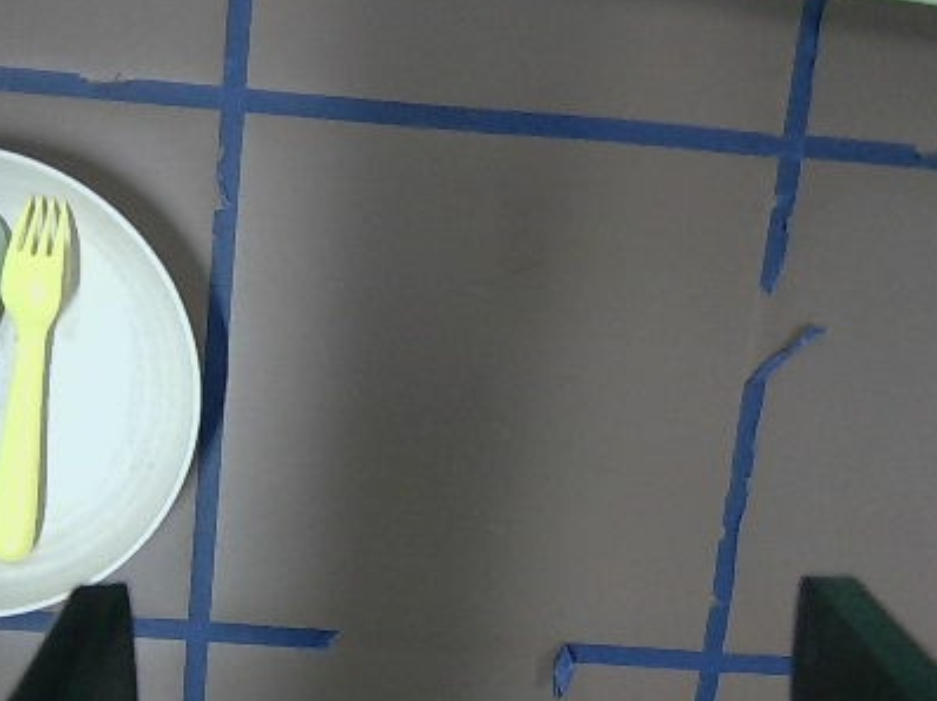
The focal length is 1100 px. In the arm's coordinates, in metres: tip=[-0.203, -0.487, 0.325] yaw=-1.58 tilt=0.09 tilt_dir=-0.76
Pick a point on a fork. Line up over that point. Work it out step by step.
Fork: at (41, 234)
Where the gripper would land: (378, 328)
Error right in the image ≈ -0.138 m
Error up in the image ≈ 0.044 m
Image right, in the arm's axes = (cos(yaw), sin(yaw)) = (cos(-1.58), sin(-1.58)) = (-0.009, -1.000)
Image up, in the arm's axes = (-sin(yaw), cos(yaw)) = (1.000, -0.009)
Move = error right × image right + error up × image up = -0.138 × (-0.009, -1.000) + 0.044 × (1.000, -0.009) = (0.045, 0.138) m
New position = tip + move = (-0.203, -0.487) + (0.045, 0.138) = (-0.158, -0.349) m
Distance to move = √(0.045² + 0.138²) = 0.145 m
Lined up before moving (within 0.02 m)? 0.145 ≥ 0.02, so no
